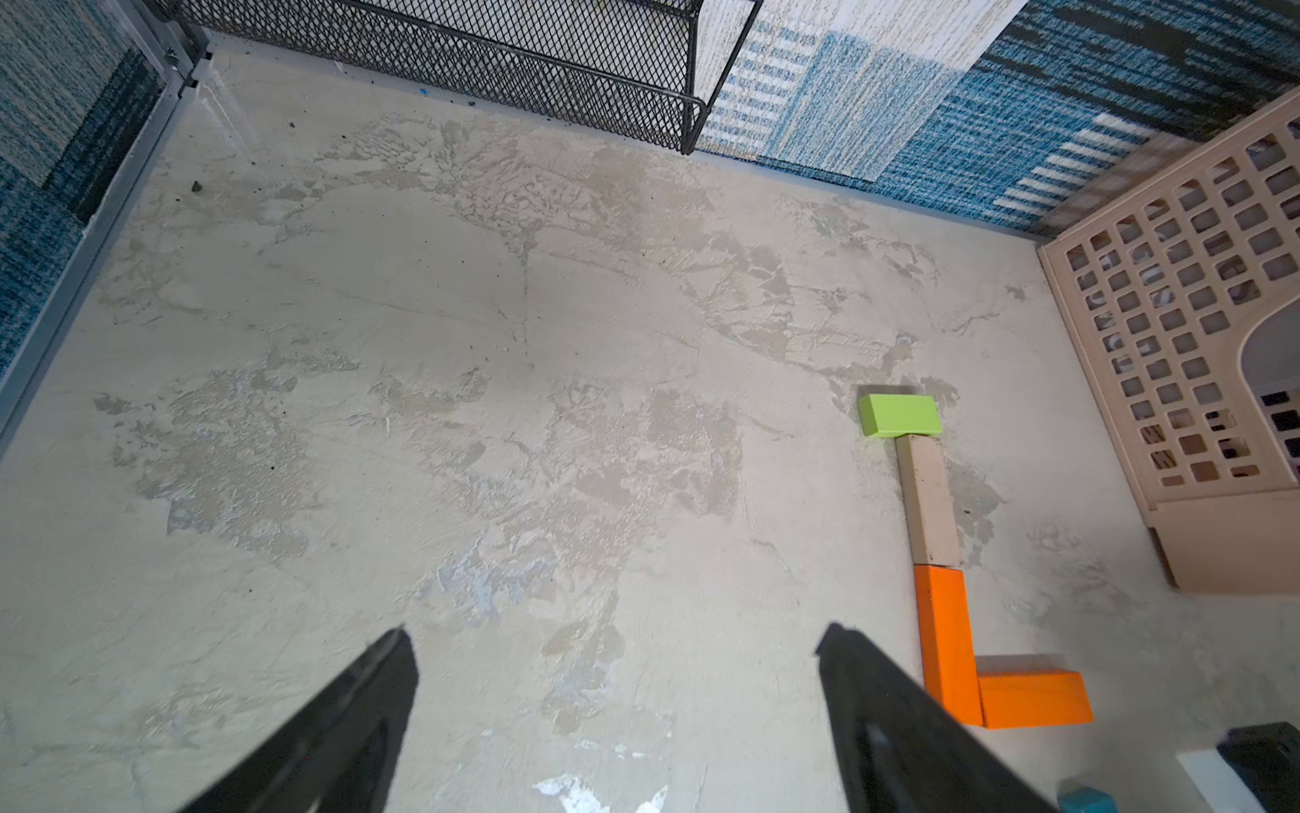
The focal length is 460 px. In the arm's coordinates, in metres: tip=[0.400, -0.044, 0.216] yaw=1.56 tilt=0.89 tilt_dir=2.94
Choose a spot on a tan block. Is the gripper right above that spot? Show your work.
Tan block: at (927, 501)
Going straight down, the gripper lands at: (562, 621)
Gap right in the image ≈ 0.262 m
Gap up in the image ≈ 0.075 m
Image right, in the arm's axes = (cos(yaw), sin(yaw)) = (cos(1.56), sin(1.56)) = (0.011, 1.000)
Image up, in the arm's axes = (-sin(yaw), cos(yaw)) = (-1.000, 0.011)
Move = gap right × image right + gap up × image up = 0.262 × (0.011, 1.000) + 0.075 × (-1.000, 0.011) = (-0.072, 0.263) m
Target = tip + move = (0.400, -0.044) + (-0.072, 0.263) = (0.328, 0.219) m
Distance to move = √((-0.072)² + 0.263²) = 0.273 m
Lined up (within 0.02 m)? 0.273 ≥ 0.02, so no
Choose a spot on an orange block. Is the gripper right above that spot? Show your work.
Orange block: at (941, 582)
Going straight down, the gripper lands at: (562, 621)
Gap right in the image ≈ 0.261 m
Gap up in the image ≈ 0.022 m
Image right, in the arm's axes = (cos(yaw), sin(yaw)) = (cos(1.56), sin(1.56)) = (0.011, 1.000)
Image up, in the arm's axes = (-sin(yaw), cos(yaw)) = (-1.000, 0.011)
Move = gap right × image right + gap up × image up = 0.261 × (0.011, 1.000) + 0.022 × (-1.000, 0.011) = (-0.019, 0.261) m
Target = tip + move = (0.400, -0.044) + (-0.019, 0.261) = (0.381, 0.217) m
Distance to move = √((-0.019)² + 0.261²) = 0.262 m
Lined up (within 0.02 m)? 0.262 ≥ 0.02, so no
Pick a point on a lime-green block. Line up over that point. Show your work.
Lime-green block: at (896, 416)
Going straight down, the gripper lands at: (562, 621)
Gap right in the image ≈ 0.246 m
Gap up in the image ≈ 0.135 m
Image right, in the arm's axes = (cos(yaw), sin(yaw)) = (cos(1.56), sin(1.56)) = (0.011, 1.000)
Image up, in the arm's axes = (-sin(yaw), cos(yaw)) = (-1.000, 0.011)
Move = gap right × image right + gap up × image up = 0.246 × (0.011, 1.000) + 0.135 × (-1.000, 0.011) = (-0.132, 0.247) m
Target = tip + move = (0.400, -0.044) + (-0.132, 0.247) = (0.268, 0.203) m
Distance to move = √((-0.132)² + 0.247²) = 0.280 m
Lined up before moving (within 0.02 m)? 0.280 ≥ 0.02, so no
